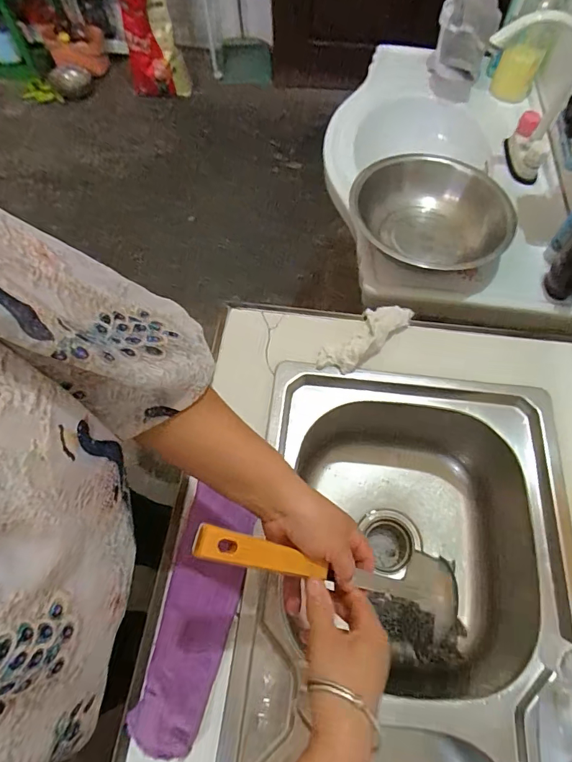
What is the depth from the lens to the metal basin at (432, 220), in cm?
76.7
